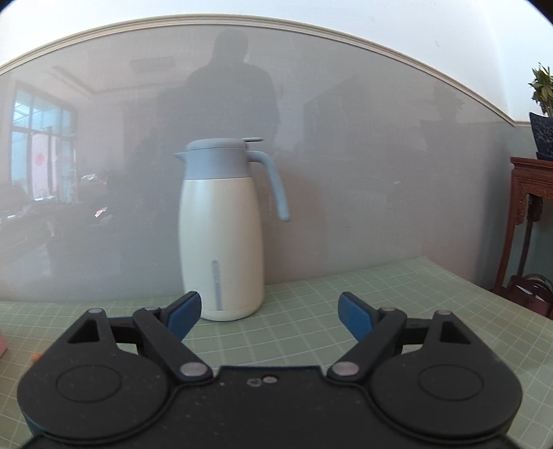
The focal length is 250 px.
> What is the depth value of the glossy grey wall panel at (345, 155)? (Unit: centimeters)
50.2
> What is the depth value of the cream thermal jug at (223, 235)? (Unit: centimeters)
33.7
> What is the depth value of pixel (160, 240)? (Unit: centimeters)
43.9
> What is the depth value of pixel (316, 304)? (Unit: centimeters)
41.3
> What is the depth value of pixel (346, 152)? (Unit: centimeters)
50.1
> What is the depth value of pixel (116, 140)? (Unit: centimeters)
37.8
